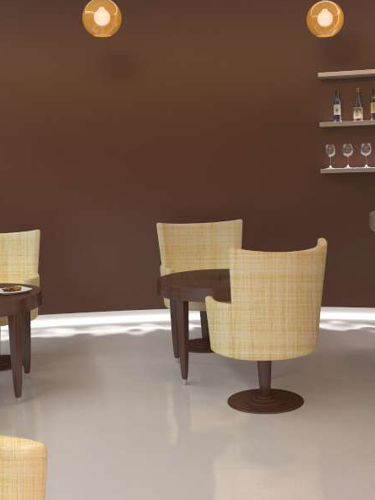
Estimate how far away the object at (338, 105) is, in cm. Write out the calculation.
Endpoints: (336, 89), (337, 121)
Physical size ≈ 29.2 cm
Size in the image = √((337 − 336)² + (121 − 89)²) = 32 px
Focal length ≈ 750 px
Distance = focal length × physical size ÷ size in the image = 750 × 29.2 ÷ 32 = 684.4 cm
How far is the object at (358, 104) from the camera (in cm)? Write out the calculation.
Endpoints: (357, 87), (358, 121)
Physical size ≈ 30.5 cm
Size in the image = √((358 − 357)² + (121 − 87)²) = 34 px
Distance = focal length × physical size ÷ size in the image = 750 × 30.5 ÷ 34 = 672.8 cm
